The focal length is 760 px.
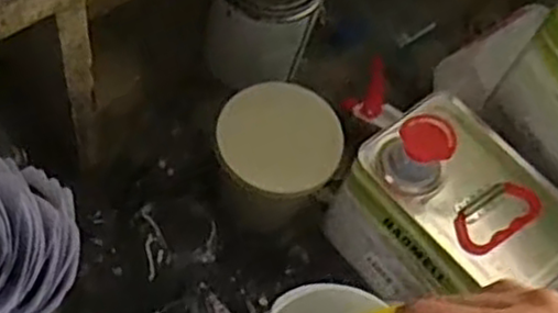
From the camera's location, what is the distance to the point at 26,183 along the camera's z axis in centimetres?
56.2

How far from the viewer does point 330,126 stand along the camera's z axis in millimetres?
697

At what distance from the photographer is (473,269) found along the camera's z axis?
0.623 meters

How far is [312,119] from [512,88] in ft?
0.552

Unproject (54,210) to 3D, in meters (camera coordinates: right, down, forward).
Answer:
(-0.172, 0.041, 0.565)

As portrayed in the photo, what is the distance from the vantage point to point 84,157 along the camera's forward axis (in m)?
0.720

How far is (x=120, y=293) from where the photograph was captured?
2.384 ft

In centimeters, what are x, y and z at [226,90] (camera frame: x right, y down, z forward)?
(-6.0, -7.2, 84.9)

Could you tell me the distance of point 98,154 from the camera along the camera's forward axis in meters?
0.725

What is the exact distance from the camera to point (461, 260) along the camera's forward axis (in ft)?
2.049

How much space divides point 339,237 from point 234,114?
16.5cm

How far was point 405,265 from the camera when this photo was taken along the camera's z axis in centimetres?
68.7

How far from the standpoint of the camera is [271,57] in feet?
2.719

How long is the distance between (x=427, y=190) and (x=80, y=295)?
32.6cm

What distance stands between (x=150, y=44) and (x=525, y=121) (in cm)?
40.6

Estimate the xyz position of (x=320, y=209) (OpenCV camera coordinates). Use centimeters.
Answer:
(3.9, 5.3, 77.8)

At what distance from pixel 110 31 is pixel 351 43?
0.881 ft
